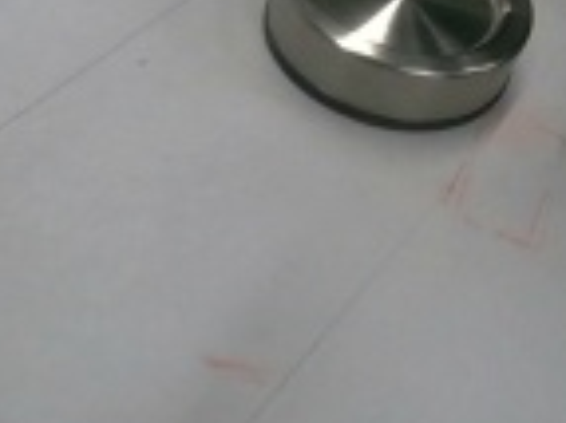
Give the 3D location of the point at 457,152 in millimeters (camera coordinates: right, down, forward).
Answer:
(46, -15, 228)

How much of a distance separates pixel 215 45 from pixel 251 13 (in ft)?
0.060

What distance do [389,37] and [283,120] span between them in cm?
3.5

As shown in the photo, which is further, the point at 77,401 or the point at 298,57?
the point at 298,57

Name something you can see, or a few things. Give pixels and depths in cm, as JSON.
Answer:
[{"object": "lid", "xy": [397, 13], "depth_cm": 23.0}]

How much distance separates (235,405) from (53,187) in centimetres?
6.7

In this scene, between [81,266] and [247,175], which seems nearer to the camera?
[81,266]

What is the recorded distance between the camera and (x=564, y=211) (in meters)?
0.222

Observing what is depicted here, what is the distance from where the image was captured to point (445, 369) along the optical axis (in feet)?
0.614

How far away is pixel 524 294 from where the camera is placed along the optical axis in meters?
0.204

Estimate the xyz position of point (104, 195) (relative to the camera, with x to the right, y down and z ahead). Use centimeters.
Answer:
(-4.1, -0.3, 19.9)

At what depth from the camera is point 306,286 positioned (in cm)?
19.3

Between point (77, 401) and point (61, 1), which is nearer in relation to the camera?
point (77, 401)

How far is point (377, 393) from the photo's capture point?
180 mm

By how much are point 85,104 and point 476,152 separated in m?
0.102

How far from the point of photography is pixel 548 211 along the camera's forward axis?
22.1 cm

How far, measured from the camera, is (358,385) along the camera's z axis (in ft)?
0.593

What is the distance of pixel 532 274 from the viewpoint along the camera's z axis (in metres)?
0.208
